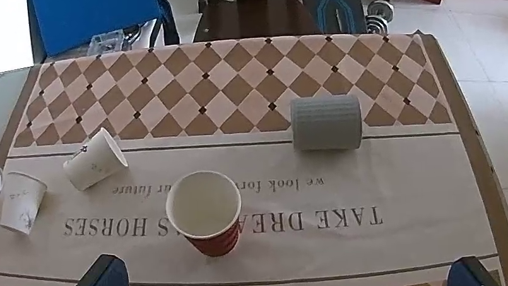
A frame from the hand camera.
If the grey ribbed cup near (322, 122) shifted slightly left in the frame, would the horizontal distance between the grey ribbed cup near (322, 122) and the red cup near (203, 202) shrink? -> yes
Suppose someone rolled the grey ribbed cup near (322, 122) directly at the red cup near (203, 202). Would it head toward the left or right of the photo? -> left
